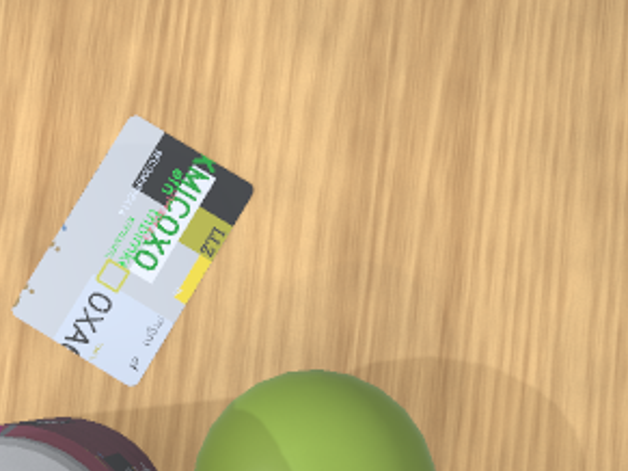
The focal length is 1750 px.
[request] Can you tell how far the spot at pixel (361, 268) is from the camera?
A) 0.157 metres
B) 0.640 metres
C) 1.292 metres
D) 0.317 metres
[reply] B)
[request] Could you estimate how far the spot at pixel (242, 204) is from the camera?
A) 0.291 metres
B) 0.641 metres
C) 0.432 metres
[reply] B)
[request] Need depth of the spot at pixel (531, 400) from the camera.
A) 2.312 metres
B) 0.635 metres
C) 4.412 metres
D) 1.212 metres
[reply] B)
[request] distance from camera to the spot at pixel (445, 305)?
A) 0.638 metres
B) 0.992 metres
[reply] A)
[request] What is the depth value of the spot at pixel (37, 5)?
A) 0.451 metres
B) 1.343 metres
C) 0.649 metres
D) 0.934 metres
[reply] C)
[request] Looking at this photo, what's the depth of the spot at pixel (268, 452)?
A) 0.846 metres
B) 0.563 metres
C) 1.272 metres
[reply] B)
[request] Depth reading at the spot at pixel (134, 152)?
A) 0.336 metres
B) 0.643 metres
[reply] B)
